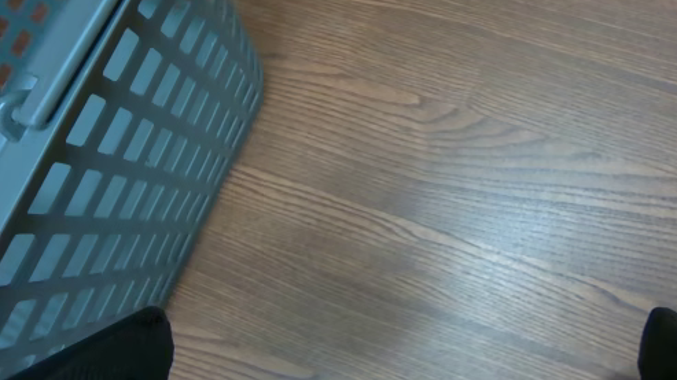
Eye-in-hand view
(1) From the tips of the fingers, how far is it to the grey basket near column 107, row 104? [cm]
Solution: 20.4
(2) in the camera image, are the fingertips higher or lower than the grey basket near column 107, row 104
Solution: lower
